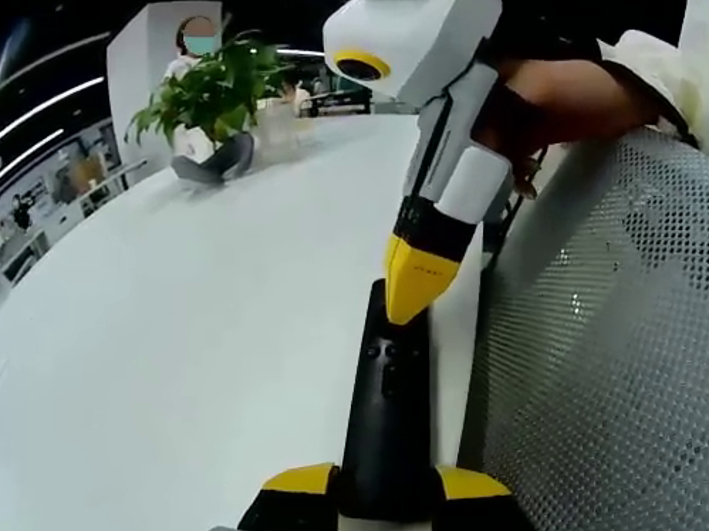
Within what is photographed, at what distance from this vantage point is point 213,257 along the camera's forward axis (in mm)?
292

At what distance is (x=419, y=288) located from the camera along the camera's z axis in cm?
14.3

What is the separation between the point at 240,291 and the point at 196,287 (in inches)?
2.14

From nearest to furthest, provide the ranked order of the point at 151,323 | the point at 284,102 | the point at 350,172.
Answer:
the point at 151,323 → the point at 350,172 → the point at 284,102

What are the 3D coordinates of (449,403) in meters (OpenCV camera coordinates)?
(0.047, 0.069, 0.134)

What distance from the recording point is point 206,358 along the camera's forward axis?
0.589 ft

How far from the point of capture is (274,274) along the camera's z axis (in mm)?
252

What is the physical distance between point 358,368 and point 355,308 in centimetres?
6.7

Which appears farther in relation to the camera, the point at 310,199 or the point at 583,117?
the point at 310,199

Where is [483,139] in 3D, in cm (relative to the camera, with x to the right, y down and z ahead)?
(5.0, -5.3, 10.6)

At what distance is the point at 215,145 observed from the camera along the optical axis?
22.41 inches

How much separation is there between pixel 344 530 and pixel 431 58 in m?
0.20

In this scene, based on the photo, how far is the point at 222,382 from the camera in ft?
0.53

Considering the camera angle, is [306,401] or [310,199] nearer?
[306,401]

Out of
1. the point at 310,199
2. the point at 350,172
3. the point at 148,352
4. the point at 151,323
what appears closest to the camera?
the point at 148,352

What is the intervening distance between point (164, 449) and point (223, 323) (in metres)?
0.10

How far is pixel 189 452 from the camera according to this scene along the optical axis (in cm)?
12.3

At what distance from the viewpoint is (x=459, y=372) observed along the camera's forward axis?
15.0 centimetres

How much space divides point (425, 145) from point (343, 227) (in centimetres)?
17.0

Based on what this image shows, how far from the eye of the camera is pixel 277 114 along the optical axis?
54.7 centimetres

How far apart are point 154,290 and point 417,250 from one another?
26.8cm

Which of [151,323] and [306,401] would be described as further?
[151,323]

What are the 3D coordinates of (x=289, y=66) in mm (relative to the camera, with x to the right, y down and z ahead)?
(-158, -457, 561)
